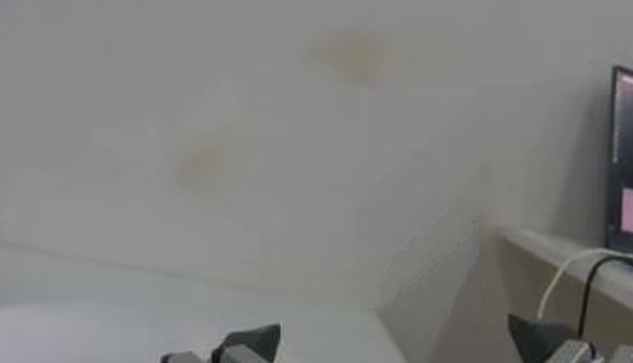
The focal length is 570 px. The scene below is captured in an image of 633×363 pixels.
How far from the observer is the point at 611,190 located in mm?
691

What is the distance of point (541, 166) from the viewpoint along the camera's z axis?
0.766 meters

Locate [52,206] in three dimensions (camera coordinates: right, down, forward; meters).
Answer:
(-0.304, 0.029, 0.689)

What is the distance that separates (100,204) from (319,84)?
296 mm

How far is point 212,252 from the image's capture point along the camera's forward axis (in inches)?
28.38

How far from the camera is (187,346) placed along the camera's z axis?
1.647 feet

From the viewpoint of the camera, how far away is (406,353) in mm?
773

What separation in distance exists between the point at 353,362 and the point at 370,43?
0.382 metres

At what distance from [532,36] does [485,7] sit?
7.9 cm

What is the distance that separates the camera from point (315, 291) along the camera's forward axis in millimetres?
747

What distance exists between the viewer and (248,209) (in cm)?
71.9

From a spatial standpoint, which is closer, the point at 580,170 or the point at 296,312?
the point at 296,312

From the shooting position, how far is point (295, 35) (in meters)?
0.696

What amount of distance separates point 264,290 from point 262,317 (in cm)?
9.0

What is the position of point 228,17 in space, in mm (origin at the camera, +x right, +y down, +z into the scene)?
(-101, -191, 683)

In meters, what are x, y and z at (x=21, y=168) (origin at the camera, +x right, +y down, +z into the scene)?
(-0.333, -0.014, 0.679)

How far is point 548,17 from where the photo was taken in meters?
0.734

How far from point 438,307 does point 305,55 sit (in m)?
0.382

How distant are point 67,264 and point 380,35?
17.95 inches
